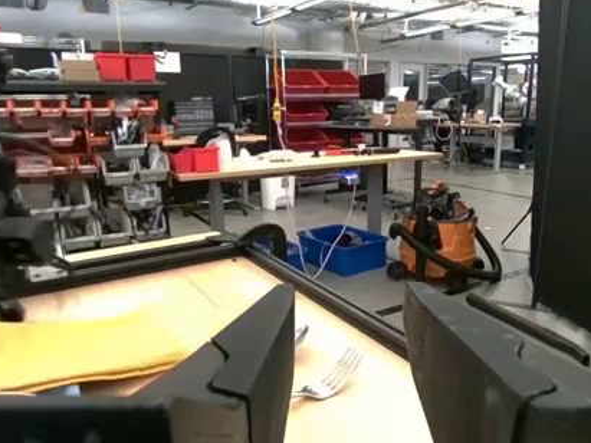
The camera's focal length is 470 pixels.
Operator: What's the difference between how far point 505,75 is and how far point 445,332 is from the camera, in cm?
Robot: 557 cm
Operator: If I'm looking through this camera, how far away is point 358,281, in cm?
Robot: 281 cm
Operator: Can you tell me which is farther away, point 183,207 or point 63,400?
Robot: Point 183,207
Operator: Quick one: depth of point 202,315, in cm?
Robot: 58 cm
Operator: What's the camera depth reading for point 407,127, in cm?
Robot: 388 cm
